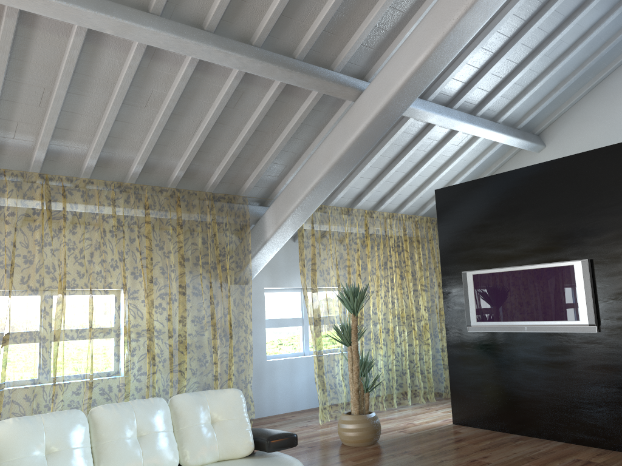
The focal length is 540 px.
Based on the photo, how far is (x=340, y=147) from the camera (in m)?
5.10

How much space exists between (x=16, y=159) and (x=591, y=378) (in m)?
5.36

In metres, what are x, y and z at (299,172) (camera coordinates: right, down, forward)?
(-0.12, -0.64, 5.61)

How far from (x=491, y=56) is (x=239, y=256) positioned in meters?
7.24

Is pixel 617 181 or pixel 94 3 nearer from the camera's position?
pixel 94 3

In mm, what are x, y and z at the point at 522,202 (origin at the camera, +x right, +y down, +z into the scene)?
(2093, -304, 5342)

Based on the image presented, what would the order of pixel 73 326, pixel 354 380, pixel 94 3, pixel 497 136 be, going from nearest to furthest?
pixel 94 3 < pixel 354 380 < pixel 497 136 < pixel 73 326

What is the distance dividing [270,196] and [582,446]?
13.2 ft

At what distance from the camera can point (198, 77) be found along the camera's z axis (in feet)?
14.9

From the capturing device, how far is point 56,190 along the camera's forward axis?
1003 centimetres

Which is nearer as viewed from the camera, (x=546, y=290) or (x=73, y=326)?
(x=546, y=290)

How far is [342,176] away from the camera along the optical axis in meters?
5.43

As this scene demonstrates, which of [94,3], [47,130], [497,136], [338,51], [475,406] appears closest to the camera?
[94,3]

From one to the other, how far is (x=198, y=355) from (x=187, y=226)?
2.63 m

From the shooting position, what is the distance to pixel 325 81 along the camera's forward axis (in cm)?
468

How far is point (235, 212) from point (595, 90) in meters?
7.19

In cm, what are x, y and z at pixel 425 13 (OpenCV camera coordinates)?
(99, -190, 465)

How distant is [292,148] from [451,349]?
2.79 metres

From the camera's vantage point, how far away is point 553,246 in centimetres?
506

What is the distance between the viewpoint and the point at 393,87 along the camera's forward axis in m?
4.60

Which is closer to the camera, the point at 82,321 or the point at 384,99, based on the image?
the point at 384,99

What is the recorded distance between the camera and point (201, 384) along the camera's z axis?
10.5 meters

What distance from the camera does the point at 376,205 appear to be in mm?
7358
